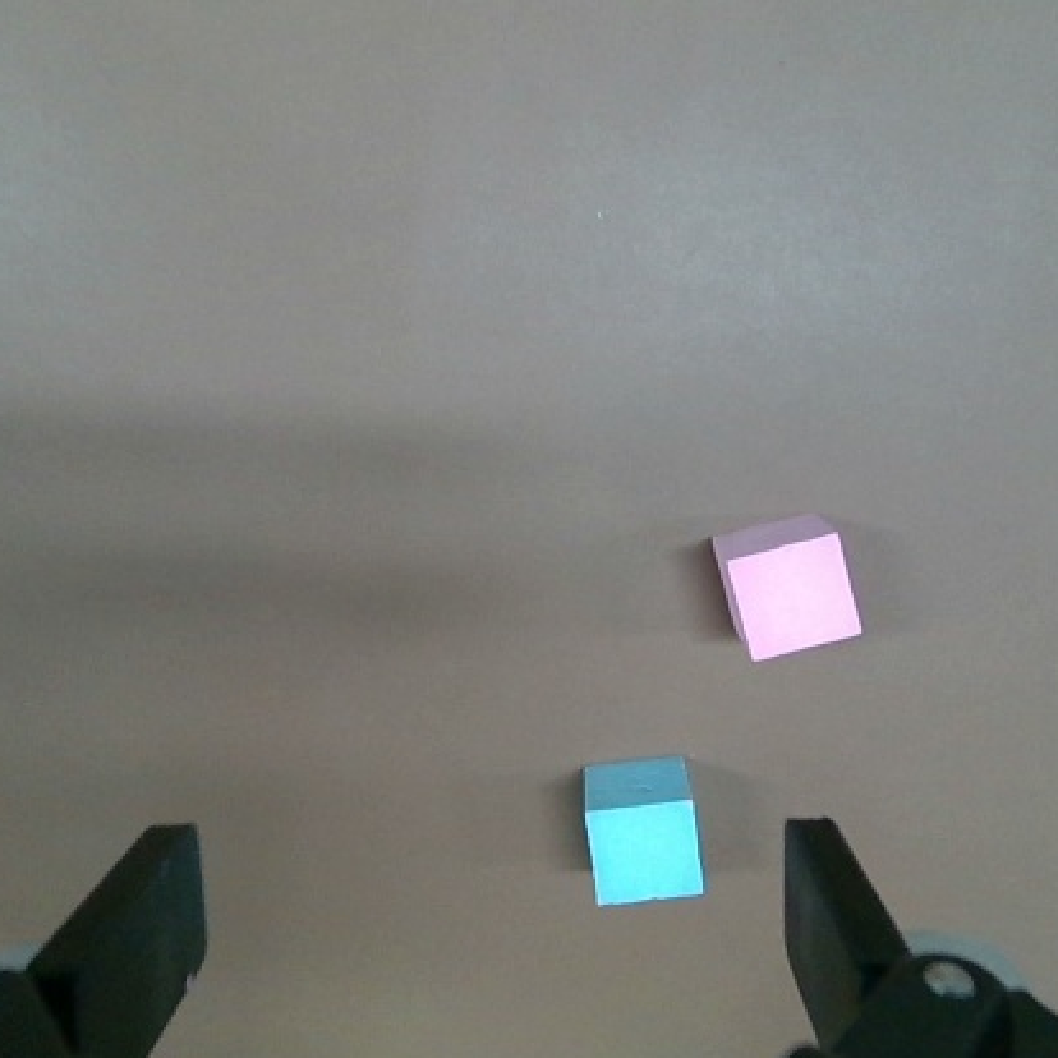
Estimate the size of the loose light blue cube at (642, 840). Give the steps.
Actual size ≈ 7.7 cm
Endpoints: (634, 763), (649, 900)
Size in the image = √((649 − 634)² + (900 − 763)²) = 138 px
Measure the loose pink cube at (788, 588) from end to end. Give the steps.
Actual size ≈ 7.5 cm
Endpoints: (771, 521), (804, 650)
Size in the image = √((804 − 771)² + (650 − 521)²) = 133 px
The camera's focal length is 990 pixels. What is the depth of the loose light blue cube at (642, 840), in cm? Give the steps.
Distance from the camera = focal length × actual size / size in the image = 990 × 7.7 / 138 = 55.2 cm
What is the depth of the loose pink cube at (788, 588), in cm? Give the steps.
Distance from the camera = focal length × actual size / size in the image = 990 × 7.5 / 133 = 55.8 cm
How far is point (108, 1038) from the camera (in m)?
0.119
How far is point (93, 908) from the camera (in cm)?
12.2
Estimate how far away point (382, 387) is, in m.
0.575
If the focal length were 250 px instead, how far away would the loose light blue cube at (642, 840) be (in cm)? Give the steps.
Distance from the camera = focal length × actual size / size in the image = 250 × 7.7 / 138 = 13.9 cm
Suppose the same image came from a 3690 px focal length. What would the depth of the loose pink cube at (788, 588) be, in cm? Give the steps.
Distance from the camera = focal length × actual size / size in the image = 3690 × 7.5 / 133 = 208.1 cm
